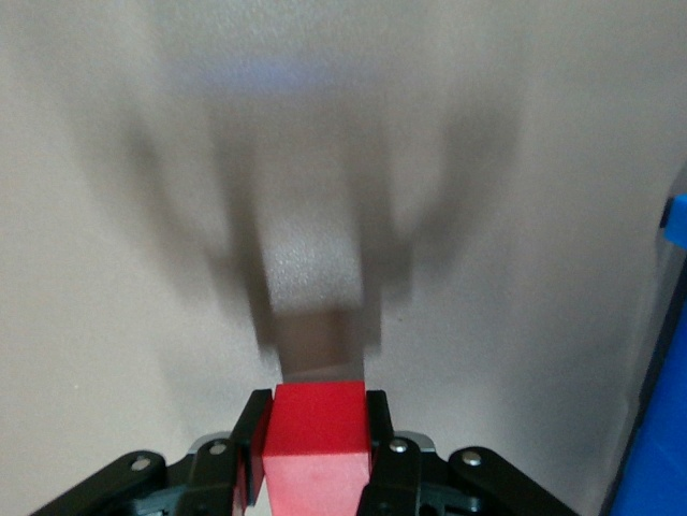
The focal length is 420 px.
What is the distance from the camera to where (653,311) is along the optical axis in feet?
0.588

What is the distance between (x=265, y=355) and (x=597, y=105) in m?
0.153

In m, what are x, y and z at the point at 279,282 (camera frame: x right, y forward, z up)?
(-0.025, 0.158, -0.009)

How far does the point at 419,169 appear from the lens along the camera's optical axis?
142 mm

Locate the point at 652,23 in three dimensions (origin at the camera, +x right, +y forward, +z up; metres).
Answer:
(0.095, 0.127, 0.073)

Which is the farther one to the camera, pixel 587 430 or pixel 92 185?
pixel 587 430

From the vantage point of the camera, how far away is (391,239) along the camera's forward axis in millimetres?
154

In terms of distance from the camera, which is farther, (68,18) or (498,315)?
(498,315)

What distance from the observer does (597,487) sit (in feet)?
0.775

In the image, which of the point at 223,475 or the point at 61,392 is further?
the point at 61,392

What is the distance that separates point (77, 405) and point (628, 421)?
0.867 feet

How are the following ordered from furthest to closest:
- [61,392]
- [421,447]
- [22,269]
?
[61,392] → [22,269] → [421,447]

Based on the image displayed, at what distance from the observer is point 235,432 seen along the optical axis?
0.127 metres

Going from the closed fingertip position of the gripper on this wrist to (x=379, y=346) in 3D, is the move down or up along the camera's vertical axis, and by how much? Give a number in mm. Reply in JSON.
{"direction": "up", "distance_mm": 23}

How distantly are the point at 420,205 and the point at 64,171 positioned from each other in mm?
119

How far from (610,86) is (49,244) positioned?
7.77 inches

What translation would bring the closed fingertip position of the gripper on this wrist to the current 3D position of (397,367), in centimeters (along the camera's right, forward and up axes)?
(3.3, 1.8, 1.3)

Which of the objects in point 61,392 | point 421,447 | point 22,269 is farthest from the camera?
point 61,392

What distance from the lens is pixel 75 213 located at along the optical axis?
0.140 m

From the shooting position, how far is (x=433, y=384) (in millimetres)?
188

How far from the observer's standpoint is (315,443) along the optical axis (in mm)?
132

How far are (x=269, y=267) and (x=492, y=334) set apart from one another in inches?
3.88

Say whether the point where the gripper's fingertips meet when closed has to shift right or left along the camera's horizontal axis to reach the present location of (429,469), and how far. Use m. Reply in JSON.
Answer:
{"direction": "right", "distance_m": 0.034}

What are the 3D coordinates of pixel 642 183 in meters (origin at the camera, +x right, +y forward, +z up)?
(0.109, 0.152, 0.028)

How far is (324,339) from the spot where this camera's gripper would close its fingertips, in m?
0.028

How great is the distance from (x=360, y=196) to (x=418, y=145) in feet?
0.085

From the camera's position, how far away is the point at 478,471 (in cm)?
10.3
